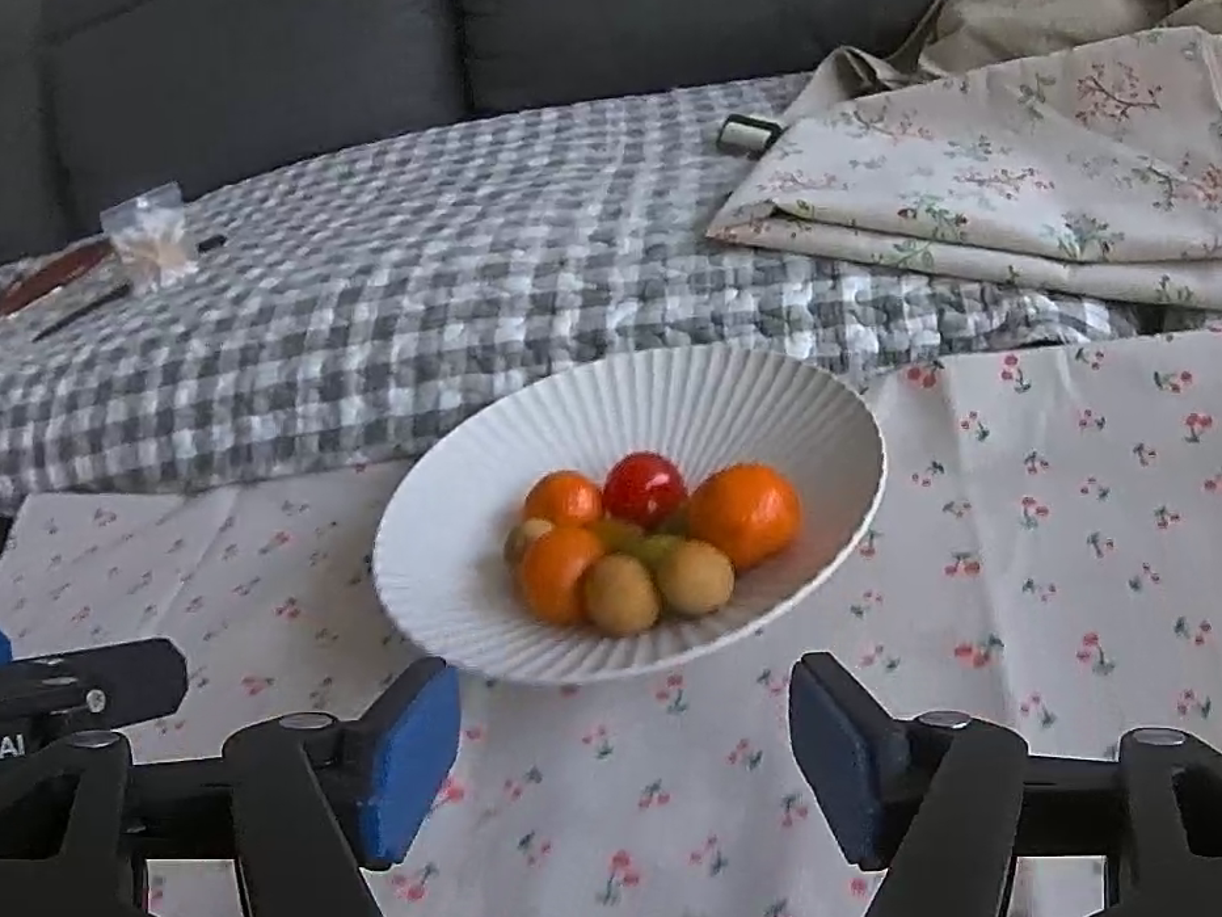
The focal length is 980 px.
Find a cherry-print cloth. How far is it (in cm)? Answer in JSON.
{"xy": [1210, 531], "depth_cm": 32.8}
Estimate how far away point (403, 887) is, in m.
0.30
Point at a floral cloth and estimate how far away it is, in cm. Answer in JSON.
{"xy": [1094, 171], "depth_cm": 50.7}
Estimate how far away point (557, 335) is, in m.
0.52
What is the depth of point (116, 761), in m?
0.08
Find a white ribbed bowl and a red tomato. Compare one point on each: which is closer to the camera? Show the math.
White ribbed bowl: at (715, 407), depth: about 45.5 cm
Red tomato: at (641, 489), depth: about 40.4 cm
Compare the depths: 40.4 < 45.5
Closer to the camera: red tomato
